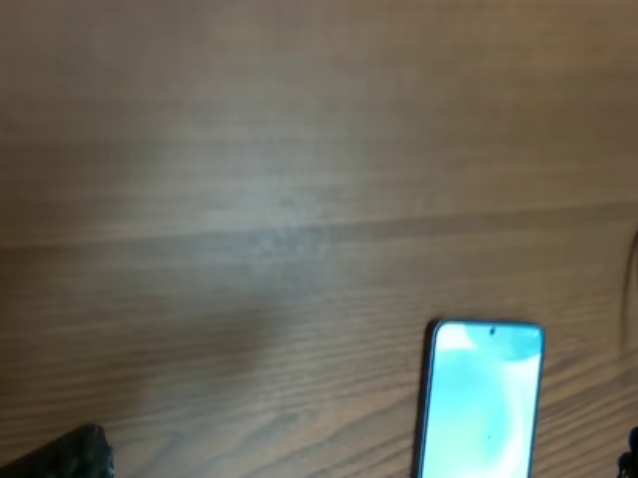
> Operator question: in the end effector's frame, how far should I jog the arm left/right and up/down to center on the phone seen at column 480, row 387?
2.8 inches right, then 4.3 inches down
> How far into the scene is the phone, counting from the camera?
11.1 inches
